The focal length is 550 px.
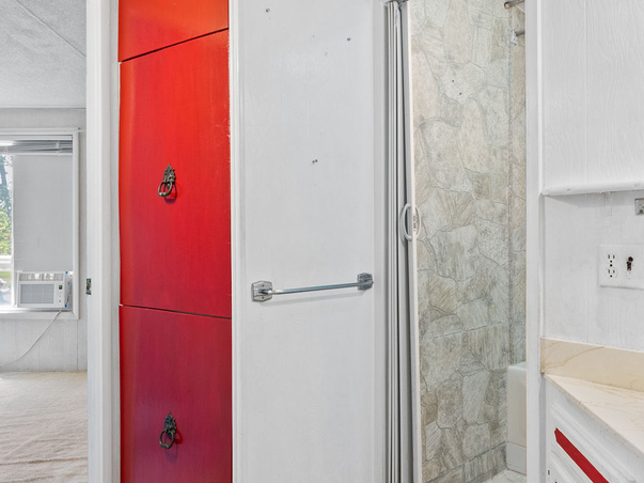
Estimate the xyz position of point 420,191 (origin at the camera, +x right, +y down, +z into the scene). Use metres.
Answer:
(0.41, -0.20, 2.22)

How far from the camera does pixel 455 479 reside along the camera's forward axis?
2389mm

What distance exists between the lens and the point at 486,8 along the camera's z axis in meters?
2.65

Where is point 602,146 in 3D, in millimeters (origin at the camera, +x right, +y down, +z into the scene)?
(765, -257, 1418)

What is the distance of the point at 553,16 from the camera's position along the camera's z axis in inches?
60.0

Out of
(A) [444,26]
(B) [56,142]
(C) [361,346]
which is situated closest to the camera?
(C) [361,346]

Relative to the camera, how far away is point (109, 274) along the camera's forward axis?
2.07m

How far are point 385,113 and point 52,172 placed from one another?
4113 millimetres

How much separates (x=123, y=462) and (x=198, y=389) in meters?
0.56

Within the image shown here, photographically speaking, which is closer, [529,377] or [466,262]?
[529,377]

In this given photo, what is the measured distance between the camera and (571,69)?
148cm

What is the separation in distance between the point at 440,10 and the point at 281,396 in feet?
5.78

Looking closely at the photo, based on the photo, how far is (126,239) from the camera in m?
2.06

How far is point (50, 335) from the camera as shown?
523cm

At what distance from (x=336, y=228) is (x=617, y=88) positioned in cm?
97

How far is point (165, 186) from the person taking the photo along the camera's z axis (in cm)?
188

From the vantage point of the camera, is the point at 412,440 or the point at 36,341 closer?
the point at 412,440

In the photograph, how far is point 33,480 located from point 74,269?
266cm

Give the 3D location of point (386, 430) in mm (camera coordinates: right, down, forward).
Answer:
(246, 711, 2048)

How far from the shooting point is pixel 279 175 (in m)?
1.75

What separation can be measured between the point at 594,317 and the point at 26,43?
3885mm

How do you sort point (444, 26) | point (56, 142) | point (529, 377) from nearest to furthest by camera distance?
point (529, 377) → point (444, 26) → point (56, 142)

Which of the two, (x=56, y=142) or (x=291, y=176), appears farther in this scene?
(x=56, y=142)
